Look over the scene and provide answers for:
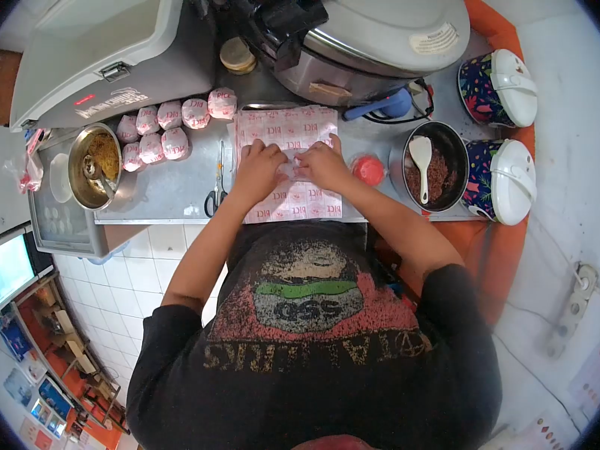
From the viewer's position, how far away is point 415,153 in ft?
1.91

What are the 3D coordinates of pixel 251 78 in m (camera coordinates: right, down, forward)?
(-0.128, -0.383, 0.511)

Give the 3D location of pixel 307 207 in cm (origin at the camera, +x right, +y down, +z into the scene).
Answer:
(2.0, -4.7, 60.3)

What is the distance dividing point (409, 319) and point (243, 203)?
332 mm

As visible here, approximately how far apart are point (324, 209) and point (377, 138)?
0.26 metres

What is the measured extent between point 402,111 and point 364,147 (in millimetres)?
168

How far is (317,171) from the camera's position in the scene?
1.453ft

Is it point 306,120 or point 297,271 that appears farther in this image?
point 306,120

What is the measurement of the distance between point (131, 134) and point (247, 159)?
373mm

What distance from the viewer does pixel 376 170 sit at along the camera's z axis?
0.56m

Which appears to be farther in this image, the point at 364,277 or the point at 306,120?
the point at 306,120

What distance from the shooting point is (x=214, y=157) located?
22.13 inches

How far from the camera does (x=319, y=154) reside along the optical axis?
445 millimetres

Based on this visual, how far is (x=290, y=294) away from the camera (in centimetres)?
27.1

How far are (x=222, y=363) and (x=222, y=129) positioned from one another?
0.54 metres

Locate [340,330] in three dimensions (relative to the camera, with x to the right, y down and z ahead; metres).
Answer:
(0.042, 0.107, 0.217)

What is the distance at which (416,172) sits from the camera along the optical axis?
607mm

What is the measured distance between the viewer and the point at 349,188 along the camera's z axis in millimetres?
426

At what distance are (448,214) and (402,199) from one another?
0.661 ft

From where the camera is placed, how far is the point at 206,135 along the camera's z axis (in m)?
0.55
